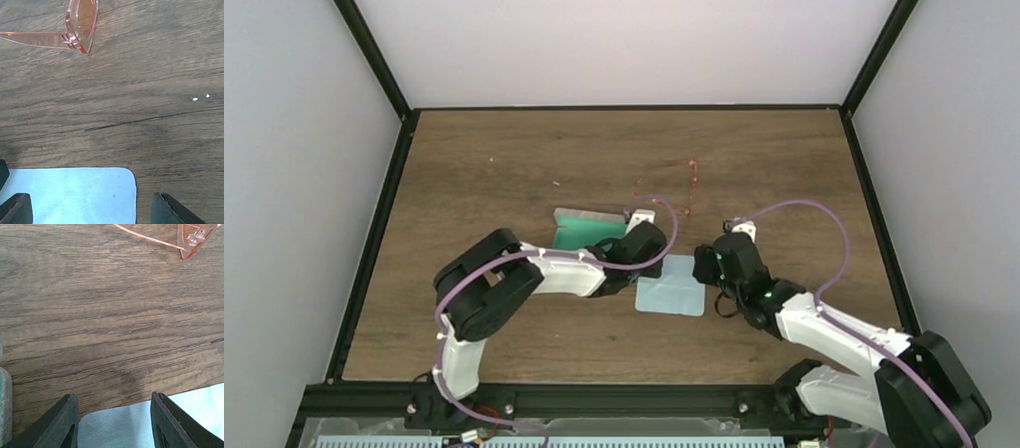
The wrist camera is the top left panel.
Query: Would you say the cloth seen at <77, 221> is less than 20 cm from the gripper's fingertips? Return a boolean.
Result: true
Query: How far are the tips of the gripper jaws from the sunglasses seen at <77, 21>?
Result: Distance is 14.4 cm.
